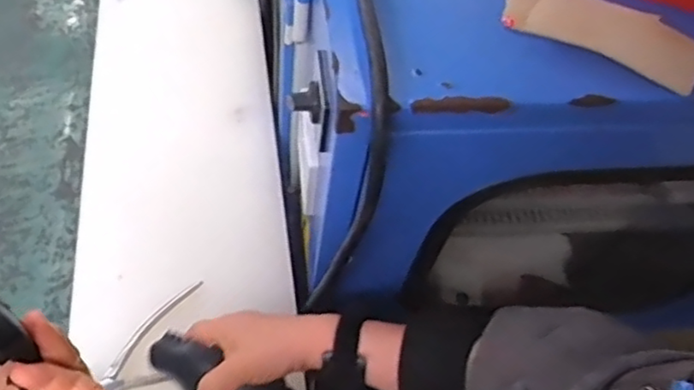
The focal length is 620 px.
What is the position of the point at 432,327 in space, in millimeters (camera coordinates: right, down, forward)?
(102, 163, 805)

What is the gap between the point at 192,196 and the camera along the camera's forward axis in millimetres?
751

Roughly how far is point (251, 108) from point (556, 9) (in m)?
0.46

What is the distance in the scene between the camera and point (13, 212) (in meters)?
0.77

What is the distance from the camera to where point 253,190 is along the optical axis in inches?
30.09

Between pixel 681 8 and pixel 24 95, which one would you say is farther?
pixel 24 95

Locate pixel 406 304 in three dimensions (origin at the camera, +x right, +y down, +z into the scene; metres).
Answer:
(0.070, 0.135, 0.799)

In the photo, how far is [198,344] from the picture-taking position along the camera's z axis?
1.799 ft

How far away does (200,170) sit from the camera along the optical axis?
0.77m

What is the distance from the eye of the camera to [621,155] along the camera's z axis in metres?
0.53

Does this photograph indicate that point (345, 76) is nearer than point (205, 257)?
Yes

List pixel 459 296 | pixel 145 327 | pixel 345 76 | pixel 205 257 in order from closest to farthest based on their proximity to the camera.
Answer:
pixel 345 76 < pixel 145 327 < pixel 205 257 < pixel 459 296

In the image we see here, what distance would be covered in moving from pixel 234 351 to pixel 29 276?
1.131 feet

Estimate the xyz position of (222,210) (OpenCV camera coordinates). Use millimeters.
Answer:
(-152, 19, 747)

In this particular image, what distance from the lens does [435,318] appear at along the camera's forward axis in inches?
32.29

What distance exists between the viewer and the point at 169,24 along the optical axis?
2.939 feet

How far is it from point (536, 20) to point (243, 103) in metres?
0.46

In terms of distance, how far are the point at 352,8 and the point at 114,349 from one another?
42.3 centimetres

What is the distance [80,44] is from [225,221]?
425mm

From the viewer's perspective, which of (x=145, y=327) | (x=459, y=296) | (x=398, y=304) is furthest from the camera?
(x=459, y=296)

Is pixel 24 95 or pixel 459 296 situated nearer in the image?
pixel 24 95

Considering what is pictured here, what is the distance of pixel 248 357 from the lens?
1.730 ft

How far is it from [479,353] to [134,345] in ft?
1.15
